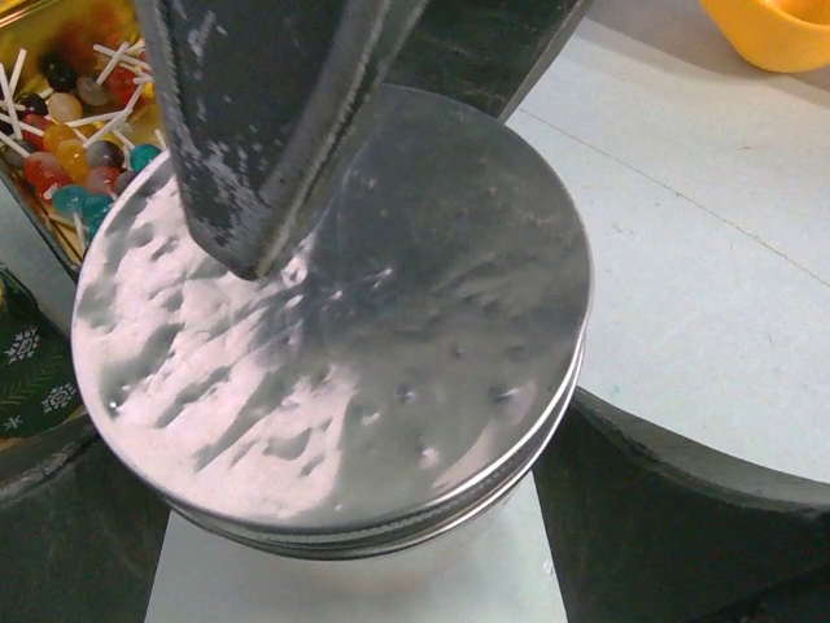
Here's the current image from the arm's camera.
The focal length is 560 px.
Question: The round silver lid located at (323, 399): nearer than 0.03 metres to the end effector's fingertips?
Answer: no

